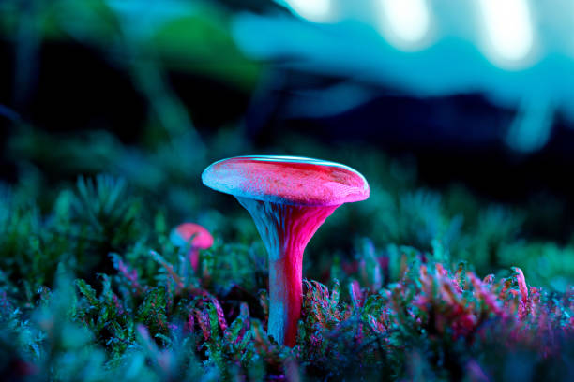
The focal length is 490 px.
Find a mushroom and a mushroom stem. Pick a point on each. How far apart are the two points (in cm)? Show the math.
Mushroom: at (286, 217), depth ≈ 12.1 cm
Mushroom stem: at (284, 258), depth ≈ 12.8 cm
Gap across the image ≈ 1.1 cm
Depth gap = 12.8 − 12.1 = 0.7 cm
Straight-line distance = √(gap across the image² + depth gap²) = √(1.1² + 0.7²) = 1.3 cm
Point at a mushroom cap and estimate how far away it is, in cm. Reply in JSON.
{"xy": [286, 180], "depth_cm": 10.9}
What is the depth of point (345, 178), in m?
0.12
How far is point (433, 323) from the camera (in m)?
0.10
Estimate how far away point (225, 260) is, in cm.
16.7
